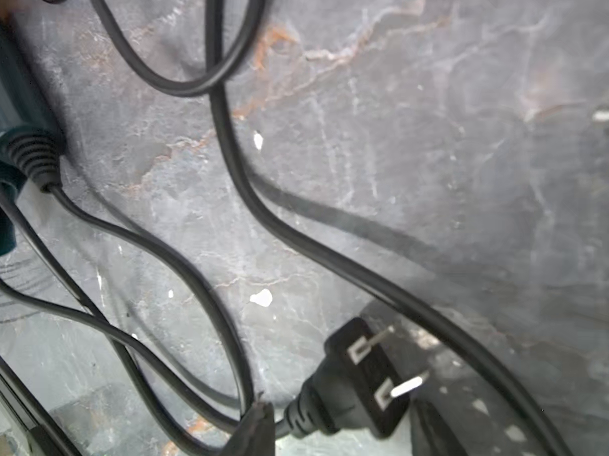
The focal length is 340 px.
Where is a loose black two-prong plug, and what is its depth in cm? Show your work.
Pixel: (356, 381)
Opposite edges: (315, 370), (395, 429)
Span in the image = √((395 − 315)² + (429 − 370)²) = 99 px
Actual span ≈ 2.7 cm
Depth = focal length × actual span / span in the image = 340 × 2.7 / 99 = 9.3 cm
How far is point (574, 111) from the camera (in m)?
0.067
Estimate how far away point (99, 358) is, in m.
0.227
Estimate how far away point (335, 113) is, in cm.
9.8
